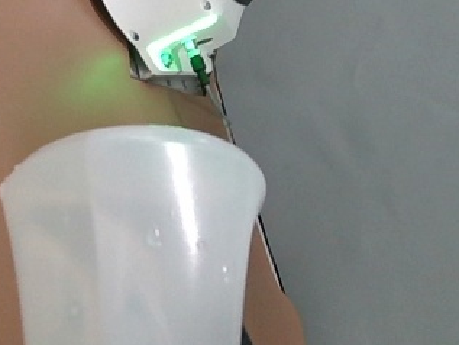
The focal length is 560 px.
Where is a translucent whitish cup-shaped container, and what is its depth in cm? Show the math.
Position in the image: (131, 221)
Opposite edges: (20, 300), (242, 300)
Size in the image = 242 - 20 = 222 px
Physical size: about 4.9 cm
Depth = focal length * physical size / size in the image = 560 * 4.9 / 222 = 12.4 cm
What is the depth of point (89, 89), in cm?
48.2
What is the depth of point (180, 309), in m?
0.11
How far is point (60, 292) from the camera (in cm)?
11.8
